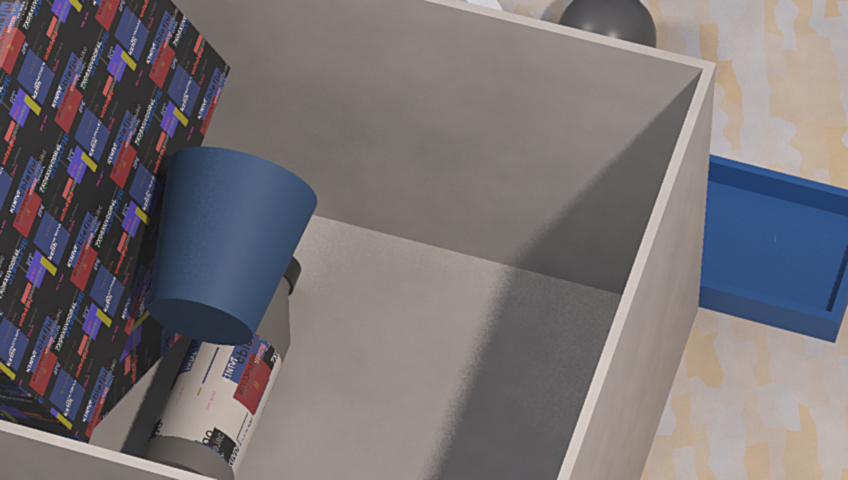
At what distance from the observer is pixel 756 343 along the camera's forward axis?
1896 millimetres

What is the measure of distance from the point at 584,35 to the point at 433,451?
25.5 cm

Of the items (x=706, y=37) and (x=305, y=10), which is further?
(x=706, y=37)

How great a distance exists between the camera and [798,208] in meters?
1.941

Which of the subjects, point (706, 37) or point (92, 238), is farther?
point (706, 37)

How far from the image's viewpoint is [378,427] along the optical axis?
1868mm

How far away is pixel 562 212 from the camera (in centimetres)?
186.6

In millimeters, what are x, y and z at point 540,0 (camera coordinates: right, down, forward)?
(67, -138, 2031)

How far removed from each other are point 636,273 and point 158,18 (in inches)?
10.78

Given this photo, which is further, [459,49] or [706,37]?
[706,37]

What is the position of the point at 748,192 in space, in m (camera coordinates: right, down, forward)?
(0.179, -0.026, 1.948)

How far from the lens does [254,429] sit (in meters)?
1.843

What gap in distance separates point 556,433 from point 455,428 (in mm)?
53

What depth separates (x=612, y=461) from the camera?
1726 millimetres

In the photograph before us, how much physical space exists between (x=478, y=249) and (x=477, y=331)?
48 millimetres

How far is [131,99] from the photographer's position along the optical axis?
172.6cm

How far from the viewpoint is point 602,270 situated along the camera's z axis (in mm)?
1899
